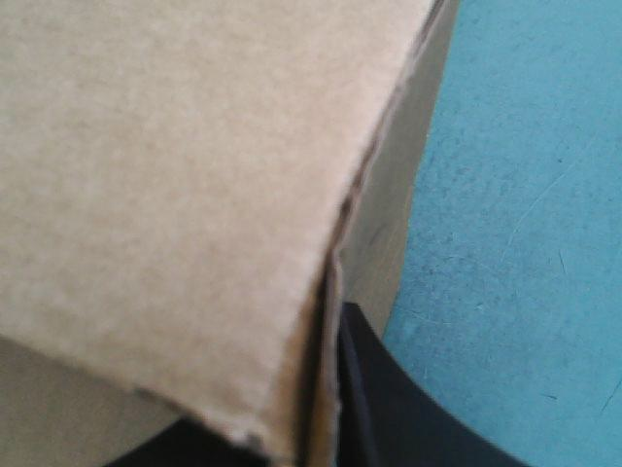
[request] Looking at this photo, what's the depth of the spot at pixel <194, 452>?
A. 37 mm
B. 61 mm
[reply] B. 61 mm
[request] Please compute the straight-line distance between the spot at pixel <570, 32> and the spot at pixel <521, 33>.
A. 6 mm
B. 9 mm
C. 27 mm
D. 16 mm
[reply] C. 27 mm
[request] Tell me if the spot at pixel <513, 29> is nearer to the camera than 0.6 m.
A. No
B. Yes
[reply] B. Yes
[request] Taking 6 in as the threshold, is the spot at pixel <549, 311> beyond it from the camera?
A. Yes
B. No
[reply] A. Yes
